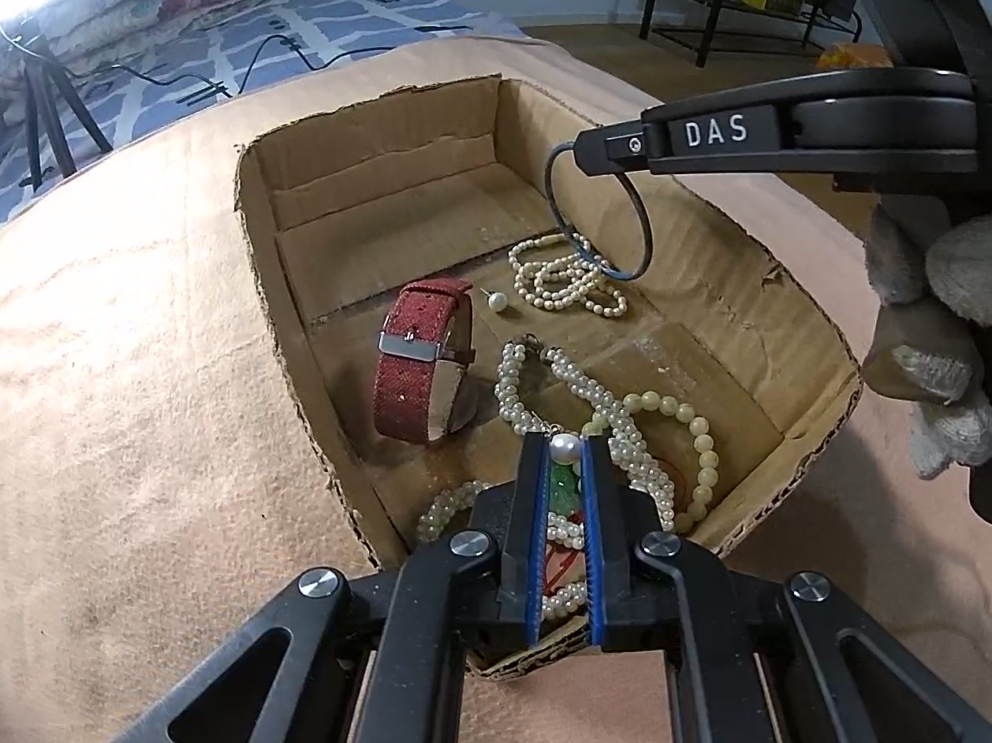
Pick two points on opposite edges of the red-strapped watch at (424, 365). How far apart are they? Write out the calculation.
Physical size: about 5.3 cm
Opposite edges: (424, 280), (424, 443)
Size in pixels = 443 - 280 = 163 px
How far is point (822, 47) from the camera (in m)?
2.40
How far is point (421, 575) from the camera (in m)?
0.07
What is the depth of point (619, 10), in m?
1.81
